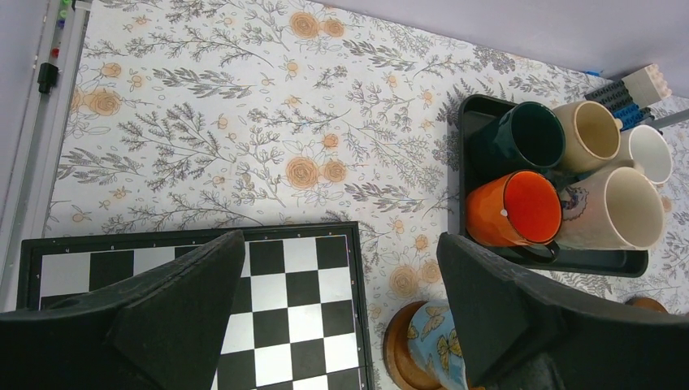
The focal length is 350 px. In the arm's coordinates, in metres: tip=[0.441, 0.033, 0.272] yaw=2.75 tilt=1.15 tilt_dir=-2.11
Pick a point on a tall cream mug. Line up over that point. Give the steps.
Tall cream mug: pixel (627, 211)
Going straight down, the gripper lands at: (274, 271)
Error right in the picture ≈ 0.399 m
Error up in the picture ≈ 0.071 m
Picture right, in the arm's axes = (cos(yaw), sin(yaw)) = (cos(2.75), sin(2.75)) = (-0.924, 0.382)
Picture up, in the arm's axes = (-sin(yaw), cos(yaw)) = (-0.382, -0.924)
Move = error right · picture right + error up · picture up = 0.399 · (-0.924, 0.382) + 0.071 · (-0.382, -0.924) = (-0.396, 0.087) m
New position = tip + move = (0.441, 0.033) + (-0.396, 0.087) = (0.045, 0.120) m
Distance to move = √((-0.396)² + 0.087²) = 0.405 m
Lined up before moving (within 0.02 m)? 0.405 ≥ 0.02, so no
